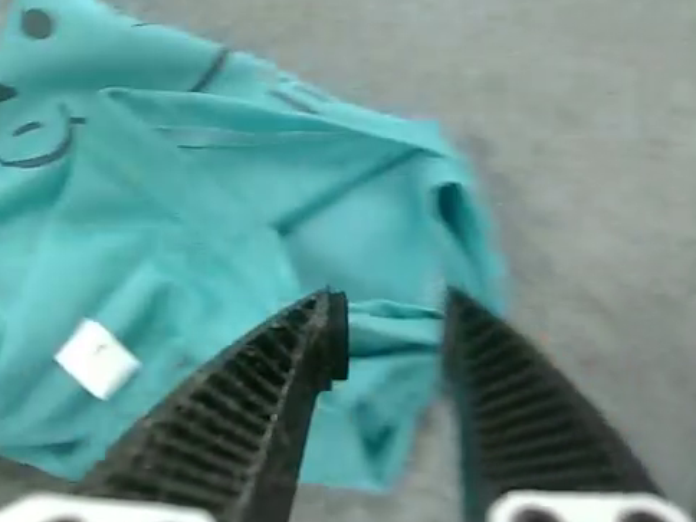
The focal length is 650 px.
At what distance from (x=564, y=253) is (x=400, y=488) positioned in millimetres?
100

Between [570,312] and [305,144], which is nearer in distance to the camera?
[305,144]

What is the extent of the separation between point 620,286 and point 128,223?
169 mm

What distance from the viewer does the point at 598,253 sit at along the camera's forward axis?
0.23m

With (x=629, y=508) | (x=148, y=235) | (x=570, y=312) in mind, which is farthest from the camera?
(x=570, y=312)

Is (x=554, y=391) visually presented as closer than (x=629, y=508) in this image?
No

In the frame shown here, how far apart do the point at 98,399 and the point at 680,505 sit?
0.654 feet

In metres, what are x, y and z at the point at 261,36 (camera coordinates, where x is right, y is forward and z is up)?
(-0.031, 0.233, 0.081)

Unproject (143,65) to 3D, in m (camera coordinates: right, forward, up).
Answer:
(-0.060, 0.193, 0.057)

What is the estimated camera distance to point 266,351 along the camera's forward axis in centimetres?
11.4

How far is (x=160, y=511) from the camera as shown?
80 millimetres

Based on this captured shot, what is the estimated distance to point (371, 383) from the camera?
0.20m

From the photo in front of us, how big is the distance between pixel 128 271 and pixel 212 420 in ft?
0.35

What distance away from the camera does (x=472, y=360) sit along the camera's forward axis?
110 millimetres

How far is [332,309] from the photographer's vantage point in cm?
12.9

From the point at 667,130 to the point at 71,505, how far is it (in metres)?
0.23

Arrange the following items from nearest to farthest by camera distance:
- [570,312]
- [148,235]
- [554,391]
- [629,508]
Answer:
[629,508], [554,391], [148,235], [570,312]

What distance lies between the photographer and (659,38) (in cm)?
24.1

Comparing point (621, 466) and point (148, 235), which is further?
point (148, 235)

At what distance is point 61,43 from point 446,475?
7.20 inches

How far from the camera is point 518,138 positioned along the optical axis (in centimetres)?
23.6

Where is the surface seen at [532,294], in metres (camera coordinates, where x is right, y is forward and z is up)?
(0.066, 0.232, -0.012)

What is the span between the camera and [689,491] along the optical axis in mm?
231
